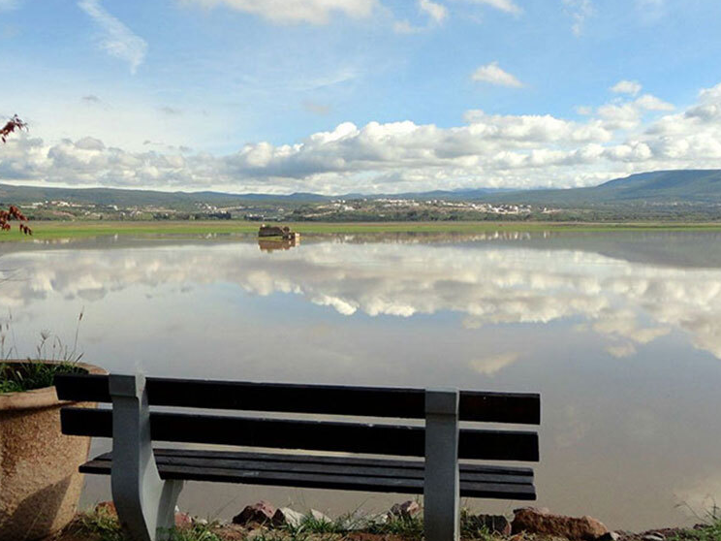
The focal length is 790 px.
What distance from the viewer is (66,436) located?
436 cm

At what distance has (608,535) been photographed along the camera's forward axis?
15.0 feet

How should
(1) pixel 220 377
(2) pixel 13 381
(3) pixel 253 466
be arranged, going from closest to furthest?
(3) pixel 253 466, (2) pixel 13 381, (1) pixel 220 377

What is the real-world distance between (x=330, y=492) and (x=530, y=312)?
10.2m

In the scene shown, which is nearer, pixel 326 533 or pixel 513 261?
pixel 326 533

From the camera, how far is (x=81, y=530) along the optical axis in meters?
4.53

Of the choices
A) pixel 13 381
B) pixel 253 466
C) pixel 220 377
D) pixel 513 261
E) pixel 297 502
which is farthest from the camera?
pixel 513 261

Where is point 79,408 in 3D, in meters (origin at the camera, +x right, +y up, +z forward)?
(-1.42, -0.70, 4.02)

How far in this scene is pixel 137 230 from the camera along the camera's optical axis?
2600 inches

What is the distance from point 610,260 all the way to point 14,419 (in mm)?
29478

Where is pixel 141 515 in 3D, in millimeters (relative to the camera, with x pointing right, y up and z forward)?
(-1056, -1178, 3819)

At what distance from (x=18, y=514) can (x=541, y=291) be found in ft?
55.3

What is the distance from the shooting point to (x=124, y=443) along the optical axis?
380 cm

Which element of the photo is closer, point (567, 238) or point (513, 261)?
point (513, 261)

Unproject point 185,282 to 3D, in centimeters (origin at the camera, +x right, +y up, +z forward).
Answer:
(-483, -33, 2190)

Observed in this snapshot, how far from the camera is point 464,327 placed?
13947mm

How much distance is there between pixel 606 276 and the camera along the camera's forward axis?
941 inches

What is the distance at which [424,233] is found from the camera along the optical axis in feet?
204

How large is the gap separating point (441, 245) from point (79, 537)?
39149 mm

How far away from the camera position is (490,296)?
18.7m

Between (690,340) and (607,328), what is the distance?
1570 millimetres

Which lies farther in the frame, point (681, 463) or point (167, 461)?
point (681, 463)

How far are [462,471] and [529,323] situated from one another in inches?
428
